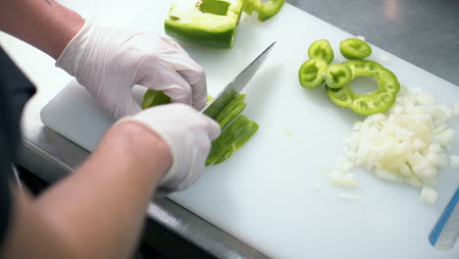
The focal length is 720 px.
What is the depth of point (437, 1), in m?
1.031
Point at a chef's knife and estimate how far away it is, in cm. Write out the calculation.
Pixel: (235, 85)
Edge pixels: (207, 115), (275, 42)
Span in the image = √((275 − 207)² + (115 − 42)²) = 100 px
Real span ≈ 11.3 cm
Depth = focal length × real span ÷ span in the image = 720 × 11.3 ÷ 100 = 81.4 cm
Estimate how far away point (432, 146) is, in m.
0.825
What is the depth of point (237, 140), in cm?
83.2
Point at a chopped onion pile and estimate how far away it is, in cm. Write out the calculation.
Pixel: (400, 143)
Edge pixels: (330, 176), (455, 112)
Span in the image = √((455 − 330)² + (176 − 112)²) = 140 px
Real span ≈ 16.0 cm
Depth = focal length × real span ÷ span in the image = 720 × 16.0 ÷ 140 = 82.3 cm
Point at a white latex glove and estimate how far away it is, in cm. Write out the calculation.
Pixel: (130, 68)
Edge pixels: (62, 52), (205, 83)
Span in the image = √((205 − 62)² + (83 − 52)²) = 146 px
Real span ≈ 16.4 cm
Depth = focal length × real span ÷ span in the image = 720 × 16.4 ÷ 146 = 80.9 cm
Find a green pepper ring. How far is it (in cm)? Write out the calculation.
Pixel: (368, 99)
Edge pixels: (330, 97), (398, 82)
Span in the image = √((398 − 330)² + (97 − 82)²) = 70 px
Real span ≈ 8.3 cm
Depth = focal length × real span ÷ span in the image = 720 × 8.3 ÷ 70 = 85.4 cm
